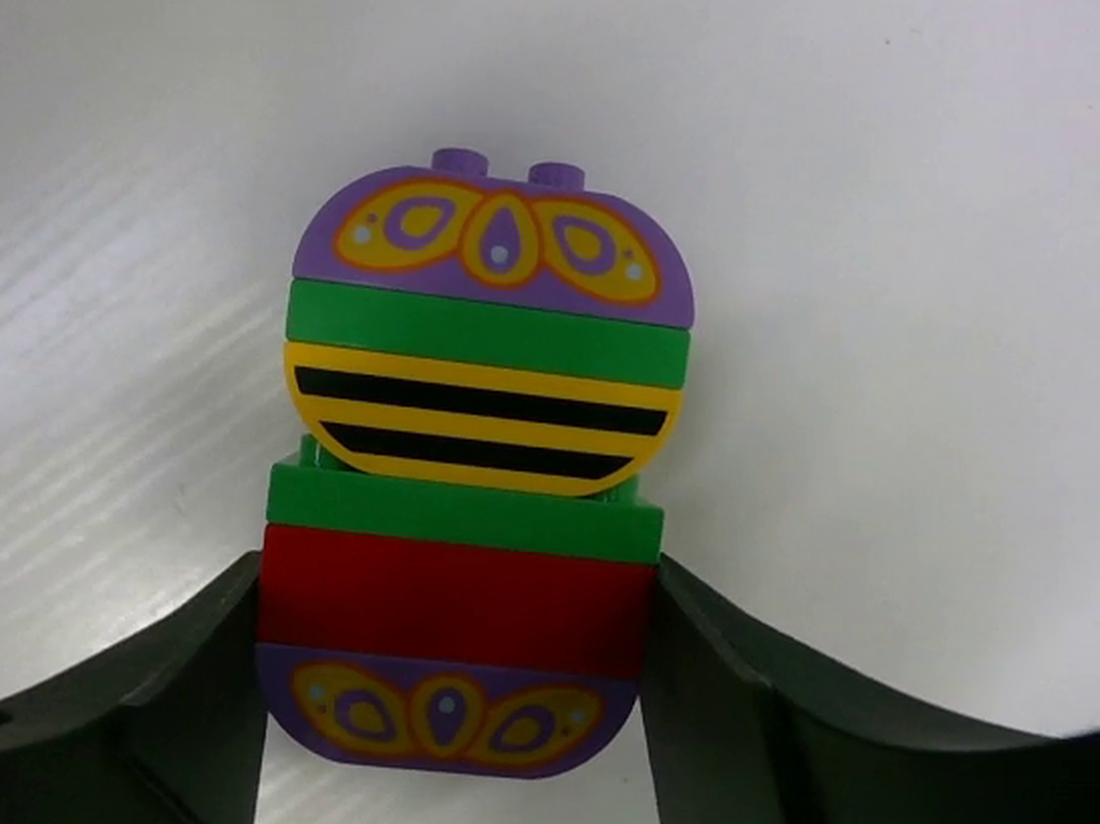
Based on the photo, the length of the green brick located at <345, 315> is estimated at 60 mm.
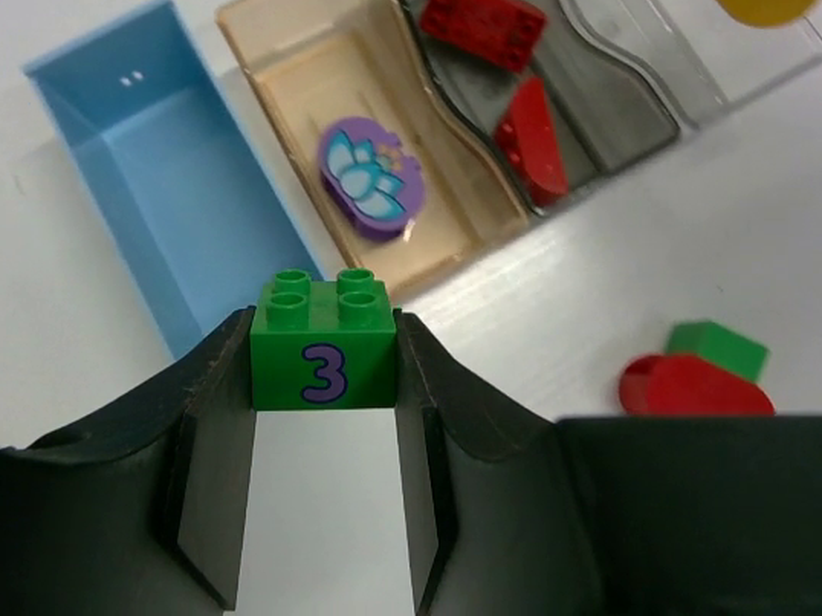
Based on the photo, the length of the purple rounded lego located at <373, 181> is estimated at 62 mm.
